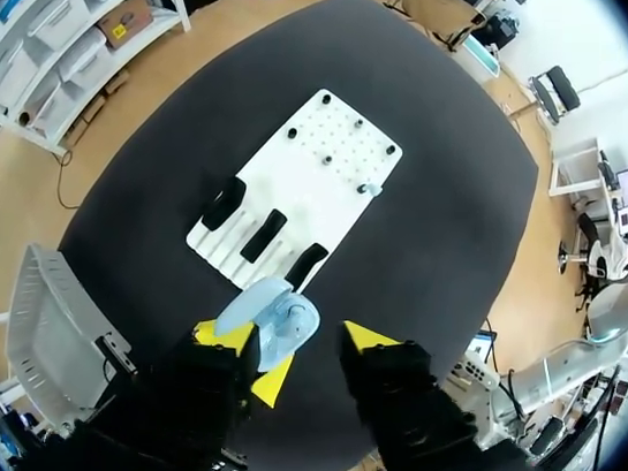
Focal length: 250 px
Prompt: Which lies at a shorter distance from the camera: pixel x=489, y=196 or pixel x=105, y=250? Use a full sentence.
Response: When pixel x=489, y=196 and pixel x=105, y=250 are compared by distance to the camera, the closer is pixel x=105, y=250.

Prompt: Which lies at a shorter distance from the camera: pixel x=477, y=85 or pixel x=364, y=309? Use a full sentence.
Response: When pixel x=477, y=85 and pixel x=364, y=309 are compared by distance to the camera, the closer is pixel x=364, y=309.

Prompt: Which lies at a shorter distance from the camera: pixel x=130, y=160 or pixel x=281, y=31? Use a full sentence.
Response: When pixel x=130, y=160 and pixel x=281, y=31 are compared by distance to the camera, the closer is pixel x=130, y=160.

